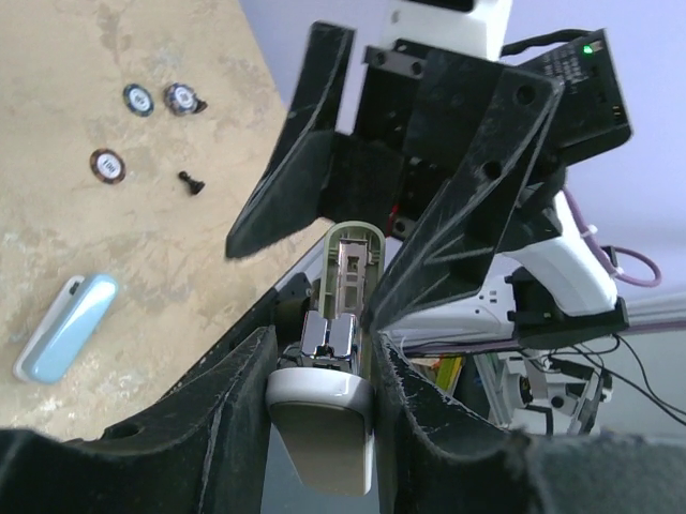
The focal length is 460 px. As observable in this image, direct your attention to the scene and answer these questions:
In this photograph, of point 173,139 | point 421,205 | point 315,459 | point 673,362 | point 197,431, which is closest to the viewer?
point 197,431

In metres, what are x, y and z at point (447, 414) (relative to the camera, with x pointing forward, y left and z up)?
(0.079, -0.018, -0.028)

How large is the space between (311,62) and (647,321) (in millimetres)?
746

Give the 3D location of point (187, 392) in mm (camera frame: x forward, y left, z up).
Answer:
(91, 31, -27)

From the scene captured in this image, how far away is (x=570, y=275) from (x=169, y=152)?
1.589 ft

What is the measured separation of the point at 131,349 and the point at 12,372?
114mm

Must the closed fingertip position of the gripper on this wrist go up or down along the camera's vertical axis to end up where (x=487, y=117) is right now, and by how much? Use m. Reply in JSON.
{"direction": "up", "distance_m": 0.083}

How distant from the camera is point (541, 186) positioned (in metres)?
0.310

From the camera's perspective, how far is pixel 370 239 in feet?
0.622

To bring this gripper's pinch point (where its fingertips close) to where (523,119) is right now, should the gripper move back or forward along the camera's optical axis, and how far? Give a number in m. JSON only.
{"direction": "forward", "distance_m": 0.034}

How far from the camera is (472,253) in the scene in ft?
0.673

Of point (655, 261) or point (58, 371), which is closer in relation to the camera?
point (58, 371)

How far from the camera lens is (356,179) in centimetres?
24.5

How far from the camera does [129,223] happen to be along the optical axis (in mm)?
516

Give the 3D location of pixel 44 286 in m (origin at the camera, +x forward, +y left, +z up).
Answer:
(0.429, 0.278, -0.028)

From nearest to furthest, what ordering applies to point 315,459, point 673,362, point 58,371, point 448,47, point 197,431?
point 197,431 → point 315,459 → point 448,47 → point 58,371 → point 673,362

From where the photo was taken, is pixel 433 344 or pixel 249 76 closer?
pixel 249 76

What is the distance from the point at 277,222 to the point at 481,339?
73.5 centimetres

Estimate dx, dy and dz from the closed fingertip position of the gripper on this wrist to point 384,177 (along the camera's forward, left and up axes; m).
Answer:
(0.089, -0.027, 0.066)

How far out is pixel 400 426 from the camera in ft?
0.253

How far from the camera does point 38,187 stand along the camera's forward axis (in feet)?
1.443

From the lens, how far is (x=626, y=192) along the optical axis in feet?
2.352

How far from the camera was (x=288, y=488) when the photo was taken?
2.103 feet

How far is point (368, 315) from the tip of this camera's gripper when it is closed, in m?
0.022

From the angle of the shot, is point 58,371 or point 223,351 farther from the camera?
point 223,351

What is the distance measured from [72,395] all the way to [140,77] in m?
0.377

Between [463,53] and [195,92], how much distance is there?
19.96 inches
